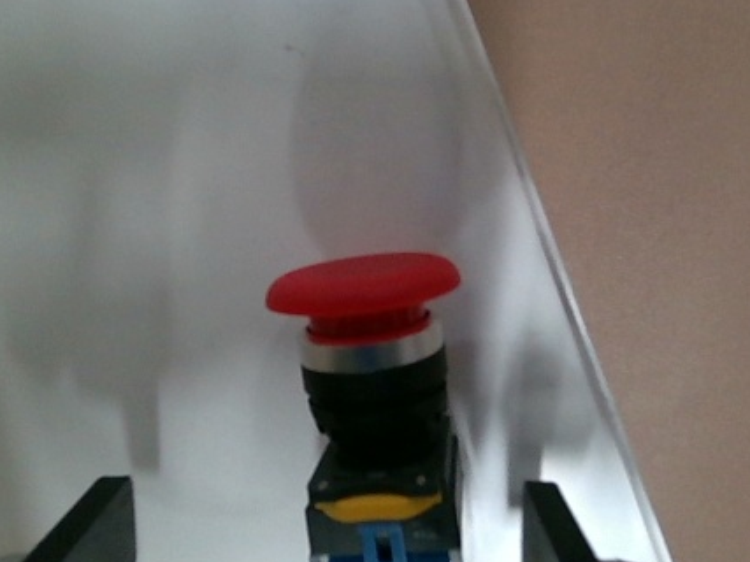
In the plane at right angles to the fingers, the tool must move to align with the button @ <366, 424> by 0.8 cm to the right and 3.0 cm up.
